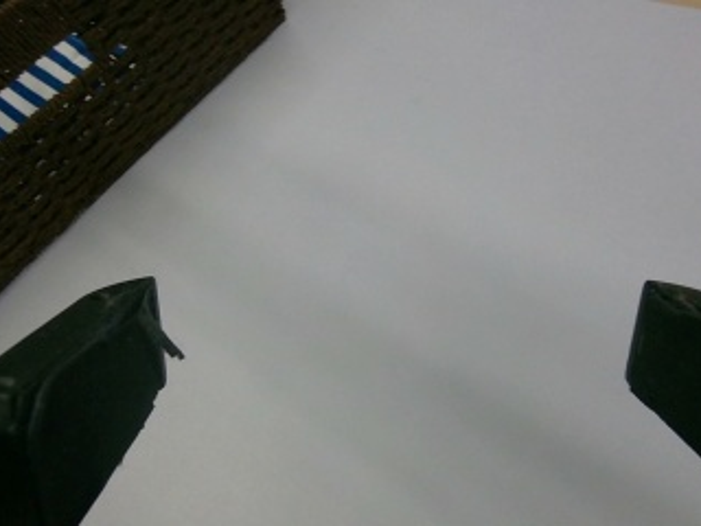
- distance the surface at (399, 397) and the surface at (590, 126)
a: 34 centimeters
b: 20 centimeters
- b
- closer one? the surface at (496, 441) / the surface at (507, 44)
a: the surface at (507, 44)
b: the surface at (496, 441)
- b
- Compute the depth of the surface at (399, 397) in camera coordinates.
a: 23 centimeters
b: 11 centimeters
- a
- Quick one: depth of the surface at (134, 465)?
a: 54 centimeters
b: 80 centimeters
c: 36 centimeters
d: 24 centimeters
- d
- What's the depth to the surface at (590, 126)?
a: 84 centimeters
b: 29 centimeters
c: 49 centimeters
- b
